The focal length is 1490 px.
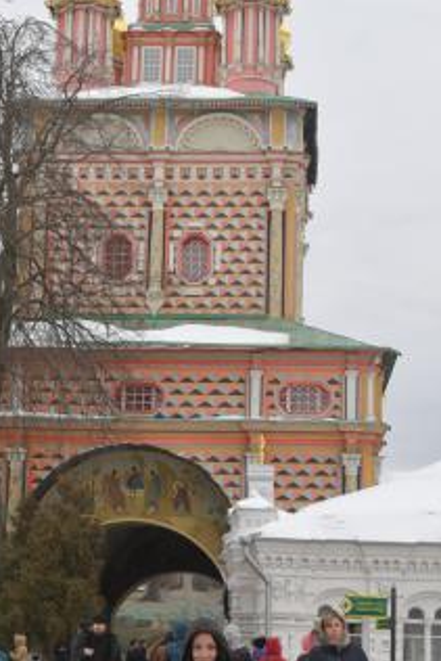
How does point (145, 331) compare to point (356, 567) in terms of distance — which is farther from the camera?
point (145, 331)

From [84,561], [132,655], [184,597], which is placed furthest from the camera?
[184,597]

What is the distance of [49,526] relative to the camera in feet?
85.9

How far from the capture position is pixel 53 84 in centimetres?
2628

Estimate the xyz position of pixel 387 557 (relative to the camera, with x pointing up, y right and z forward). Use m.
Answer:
(-4.02, 2.96, 26.46)

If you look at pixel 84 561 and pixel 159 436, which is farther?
pixel 159 436

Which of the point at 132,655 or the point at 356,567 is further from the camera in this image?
the point at 132,655

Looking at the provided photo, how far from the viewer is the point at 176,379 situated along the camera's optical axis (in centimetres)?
3431

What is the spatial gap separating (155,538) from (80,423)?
8.89m

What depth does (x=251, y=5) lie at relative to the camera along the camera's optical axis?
40666 mm

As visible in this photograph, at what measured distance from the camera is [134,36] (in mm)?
41112

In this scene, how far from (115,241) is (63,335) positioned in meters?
12.4

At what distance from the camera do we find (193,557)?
146 ft

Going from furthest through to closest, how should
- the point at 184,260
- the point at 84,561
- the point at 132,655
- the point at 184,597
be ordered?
the point at 184,597 > the point at 184,260 > the point at 132,655 > the point at 84,561

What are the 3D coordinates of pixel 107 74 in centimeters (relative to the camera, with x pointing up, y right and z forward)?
(574, -253, 3362)

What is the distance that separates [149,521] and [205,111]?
1052cm

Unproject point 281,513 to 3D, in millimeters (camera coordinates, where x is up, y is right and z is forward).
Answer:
(-3623, 1200, 29571)

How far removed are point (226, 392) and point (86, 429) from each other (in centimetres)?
331

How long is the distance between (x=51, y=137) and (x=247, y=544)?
8.30m

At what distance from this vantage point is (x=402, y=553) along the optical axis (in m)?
26.4

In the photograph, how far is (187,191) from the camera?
3758cm

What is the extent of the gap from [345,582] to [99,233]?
24.9ft

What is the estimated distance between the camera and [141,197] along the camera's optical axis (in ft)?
124
